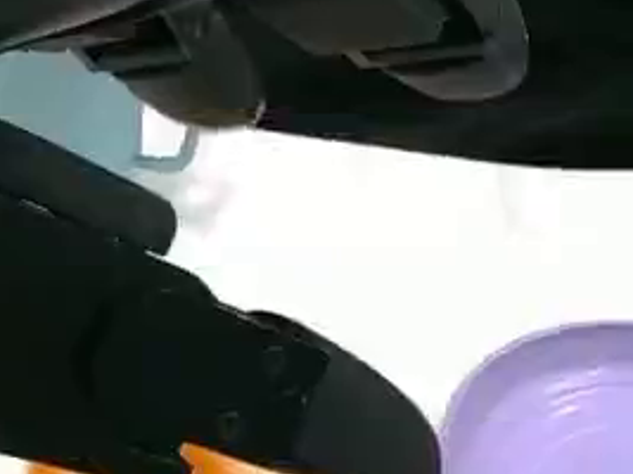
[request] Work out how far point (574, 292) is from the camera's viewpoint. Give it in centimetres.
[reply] I'd say 43.7 cm.
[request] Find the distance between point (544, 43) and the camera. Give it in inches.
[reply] About 31.2 in.
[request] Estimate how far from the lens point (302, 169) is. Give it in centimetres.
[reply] Roughly 51.7 cm from the viewpoint.
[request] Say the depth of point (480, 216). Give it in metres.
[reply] 0.495 m.
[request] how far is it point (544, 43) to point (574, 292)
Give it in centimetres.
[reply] I'd say 41.2 cm.
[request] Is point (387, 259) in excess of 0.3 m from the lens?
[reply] yes
